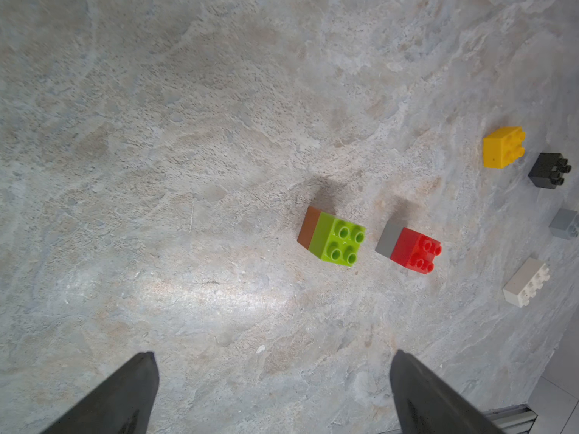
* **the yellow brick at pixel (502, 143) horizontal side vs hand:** right
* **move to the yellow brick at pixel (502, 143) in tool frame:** 234 mm to the right; 36 mm up; 201 mm forward
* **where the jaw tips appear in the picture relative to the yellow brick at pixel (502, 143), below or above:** below
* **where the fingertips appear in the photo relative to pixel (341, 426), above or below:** above
